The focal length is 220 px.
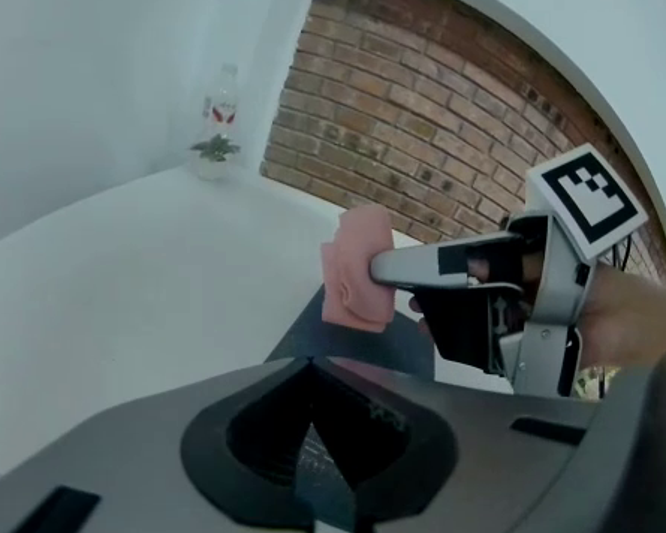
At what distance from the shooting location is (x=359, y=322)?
0.179m

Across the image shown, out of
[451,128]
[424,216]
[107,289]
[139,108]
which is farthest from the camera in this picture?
[424,216]

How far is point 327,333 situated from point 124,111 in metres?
0.481

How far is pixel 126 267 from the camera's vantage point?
0.540ft

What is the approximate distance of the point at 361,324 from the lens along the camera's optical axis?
0.179m

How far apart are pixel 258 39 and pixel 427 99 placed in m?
0.480

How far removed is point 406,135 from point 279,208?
0.471 m

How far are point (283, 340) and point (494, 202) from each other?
820mm

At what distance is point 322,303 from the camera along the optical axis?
0.222m

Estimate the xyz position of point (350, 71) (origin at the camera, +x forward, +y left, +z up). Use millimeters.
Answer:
(509, -63, 550)

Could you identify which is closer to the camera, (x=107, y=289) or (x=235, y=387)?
(x=235, y=387)

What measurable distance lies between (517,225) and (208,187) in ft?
1.385

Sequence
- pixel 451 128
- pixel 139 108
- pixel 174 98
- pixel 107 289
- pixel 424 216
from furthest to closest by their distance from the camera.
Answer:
pixel 424 216
pixel 451 128
pixel 174 98
pixel 139 108
pixel 107 289

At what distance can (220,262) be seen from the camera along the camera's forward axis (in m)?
0.226

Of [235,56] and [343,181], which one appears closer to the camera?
[235,56]

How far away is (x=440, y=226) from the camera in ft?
2.409

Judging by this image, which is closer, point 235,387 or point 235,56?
point 235,387

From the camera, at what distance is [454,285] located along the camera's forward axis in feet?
0.437

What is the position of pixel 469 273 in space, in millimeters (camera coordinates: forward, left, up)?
(131, -85, -5)

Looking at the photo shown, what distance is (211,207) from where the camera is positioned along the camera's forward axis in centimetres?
30.6

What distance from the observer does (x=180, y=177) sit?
1.123 feet

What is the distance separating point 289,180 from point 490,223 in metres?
0.710

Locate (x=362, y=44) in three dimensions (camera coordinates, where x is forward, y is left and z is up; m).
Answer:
(0.464, -0.100, 0.617)
